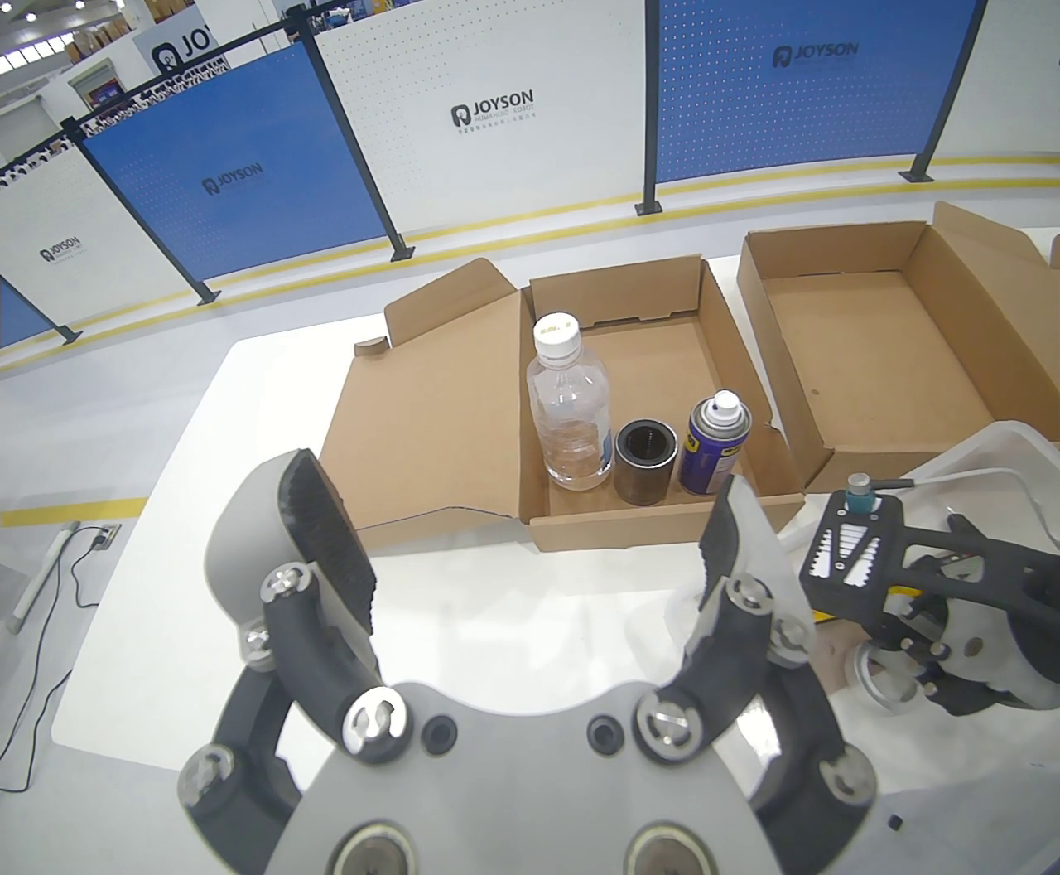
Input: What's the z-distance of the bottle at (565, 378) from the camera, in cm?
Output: 29.5 cm
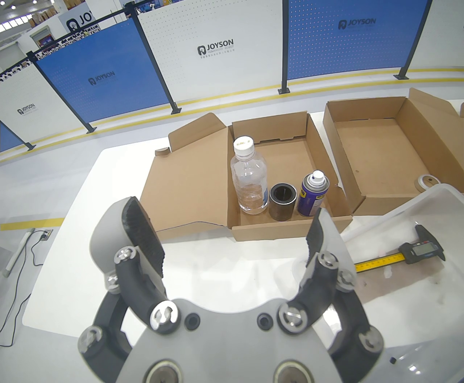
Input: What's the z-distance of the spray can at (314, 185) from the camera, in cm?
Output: 28.7 cm
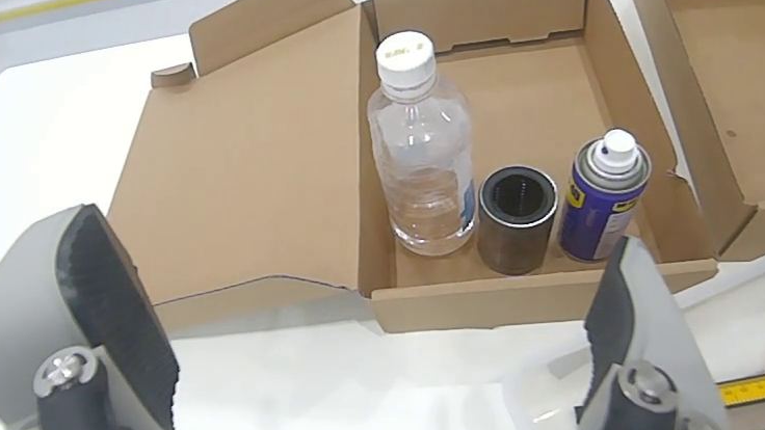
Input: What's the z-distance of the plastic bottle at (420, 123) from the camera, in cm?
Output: 29.6 cm
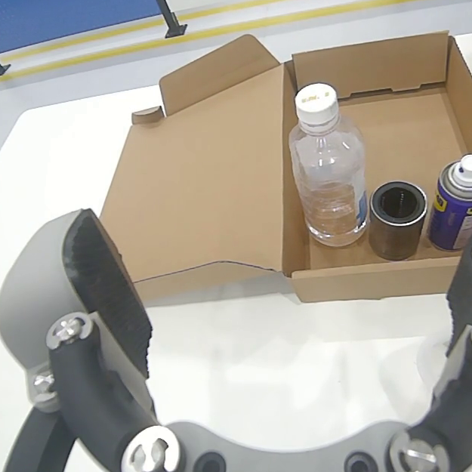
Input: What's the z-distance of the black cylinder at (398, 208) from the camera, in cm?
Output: 33.6 cm
